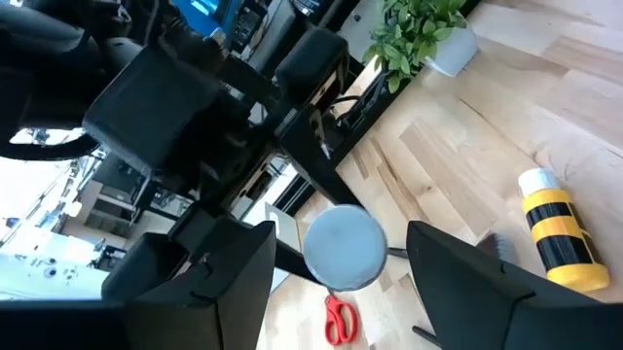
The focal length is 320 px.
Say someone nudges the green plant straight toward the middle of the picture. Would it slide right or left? left
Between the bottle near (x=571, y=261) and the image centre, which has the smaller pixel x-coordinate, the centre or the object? the centre
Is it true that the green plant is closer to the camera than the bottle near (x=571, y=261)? no
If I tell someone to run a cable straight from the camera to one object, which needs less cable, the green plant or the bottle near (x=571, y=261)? the bottle
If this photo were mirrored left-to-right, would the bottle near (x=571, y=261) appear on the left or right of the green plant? left
